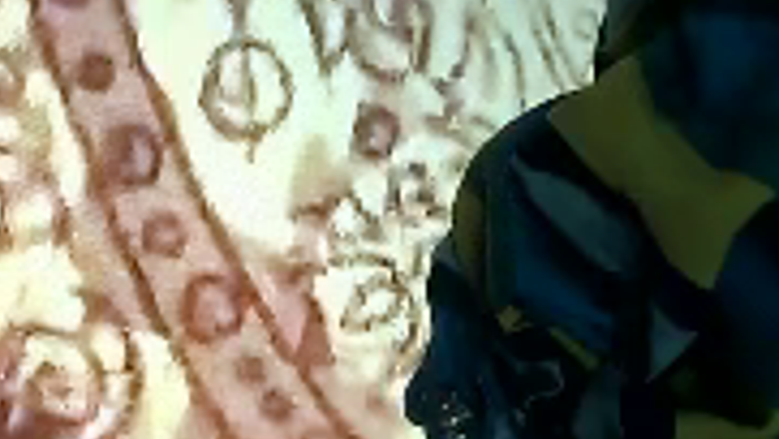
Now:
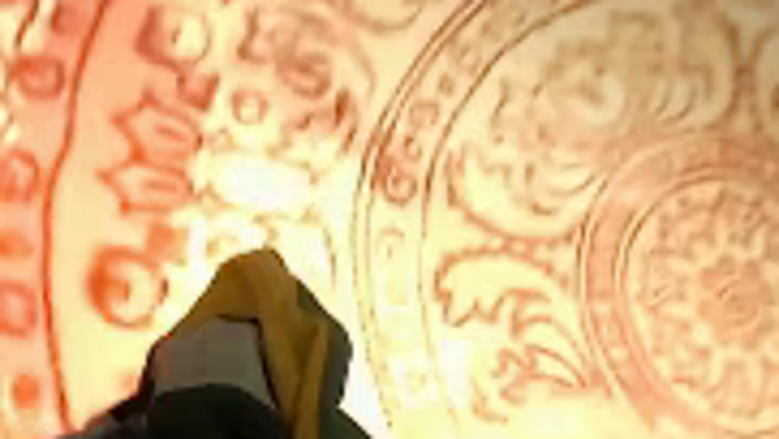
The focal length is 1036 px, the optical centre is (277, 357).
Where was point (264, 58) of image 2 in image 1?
out of view
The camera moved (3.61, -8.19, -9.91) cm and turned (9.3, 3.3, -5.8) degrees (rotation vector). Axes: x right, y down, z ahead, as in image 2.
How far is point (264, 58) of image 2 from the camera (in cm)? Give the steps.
In image 1: out of view, so can't triangulate
Depth by eye ≈ 44.4 cm
